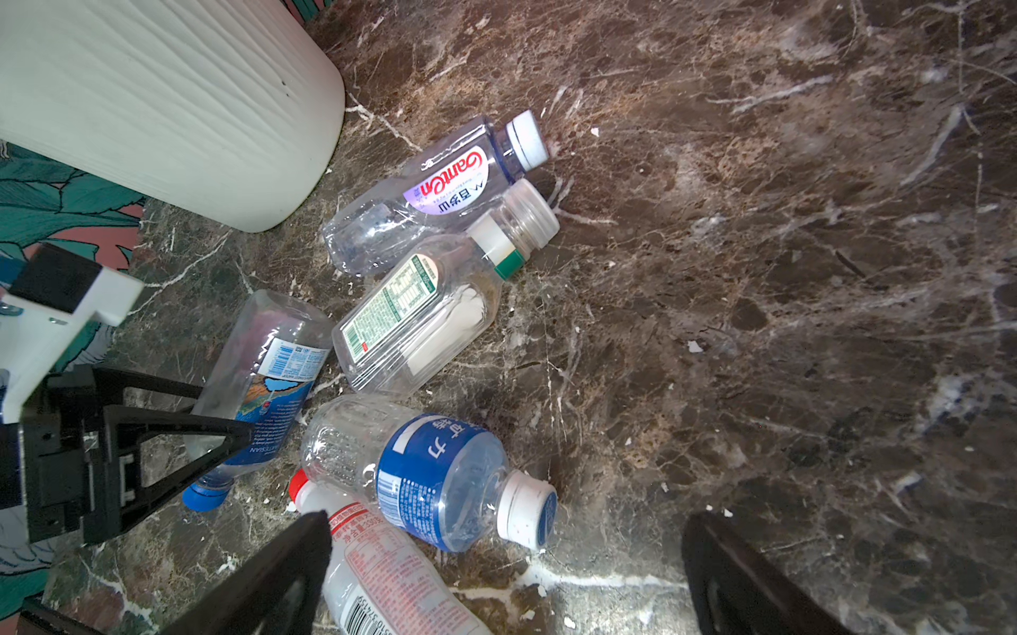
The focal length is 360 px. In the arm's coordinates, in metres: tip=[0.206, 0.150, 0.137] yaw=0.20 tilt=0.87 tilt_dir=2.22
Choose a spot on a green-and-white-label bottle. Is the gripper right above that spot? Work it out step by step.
Green-and-white-label bottle: pixel (418, 318)
Going straight down, the gripper lands at: (603, 485)
Gap right in the picture ≈ -0.089 m
Gap up in the picture ≈ 0.088 m
Picture right, in the arm's axes = (cos(yaw), sin(yaw)) = (cos(0.20), sin(0.20)) = (0.980, 0.199)
Picture up, in the arm's axes = (-sin(yaw), cos(yaw)) = (-0.199, 0.980)
Move = gap right × picture right + gap up × picture up = -0.089 × (0.980, 0.199) + 0.088 × (-0.199, 0.980) = (-0.105, 0.069) m
Target = tip + move = (0.206, 0.150) + (-0.105, 0.069) = (0.101, 0.219) m
Length of the move = √((-0.105)² + 0.069²) = 0.126 m
Lined up (within 0.02 m)? 0.126 ≥ 0.02, so no
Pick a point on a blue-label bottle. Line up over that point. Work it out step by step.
Blue-label bottle: pixel (435, 479)
Going straight down, the gripper lands at: (603, 485)
Gap right in the picture ≈ -0.070 m
Gap up in the picture ≈ 0.005 m
Picture right, in the arm's axes = (cos(yaw), sin(yaw)) = (cos(0.20), sin(0.20)) = (0.980, 0.199)
Picture up, in the arm's axes = (-sin(yaw), cos(yaw)) = (-0.199, 0.980)
Move = gap right × picture right + gap up × picture up = -0.070 × (0.980, 0.199) + 0.005 × (-0.199, 0.980) = (-0.070, -0.009) m
Target = tip + move = (0.206, 0.150) + (-0.070, -0.009) = (0.136, 0.141) m
Length of the move = √((-0.070)² + (-0.009)²) = 0.071 m
Lined up before moving (within 0.02 m)? 0.071 ≥ 0.02, so no
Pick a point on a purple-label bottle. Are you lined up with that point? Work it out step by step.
Purple-label bottle: pixel (440, 186)
Going straight down, the gripper lands at: (603, 485)
Gap right in the picture ≈ -0.081 m
Gap up in the picture ≈ 0.177 m
Picture right, in the arm's axes = (cos(yaw), sin(yaw)) = (cos(0.20), sin(0.20)) = (0.980, 0.199)
Picture up, in the arm's axes = (-sin(yaw), cos(yaw)) = (-0.199, 0.980)
Move = gap right × picture right + gap up × picture up = -0.081 × (0.980, 0.199) + 0.177 × (-0.199, 0.980) = (-0.115, 0.157) m
Target = tip + move = (0.206, 0.150) + (-0.115, 0.157) = (0.091, 0.307) m
Length of the move = √((-0.115)² + 0.157²) = 0.195 m
Lined up (within 0.02 m)? 0.195 ≥ 0.02, so no
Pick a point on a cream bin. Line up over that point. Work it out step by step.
Cream bin: pixel (164, 109)
Going straight down, the gripper lands at: (603, 485)
Gap right in the picture ≈ -0.285 m
Gap up in the picture ≈ 0.257 m
Picture right, in the arm's axes = (cos(yaw), sin(yaw)) = (cos(0.20), sin(0.20)) = (0.980, 0.199)
Picture up, in the arm's axes = (-sin(yaw), cos(yaw)) = (-0.199, 0.980)
Move = gap right × picture right + gap up × picture up = -0.285 × (0.980, 0.199) + 0.257 × (-0.199, 0.980) = (-0.330, 0.195) m
Target = tip + move = (0.206, 0.150) + (-0.330, 0.195) = (-0.124, 0.345) m
Length of the move = √((-0.330)² + 0.195²) = 0.383 m
Lined up before moving (within 0.02 m)? 0.383 ≥ 0.02, so no
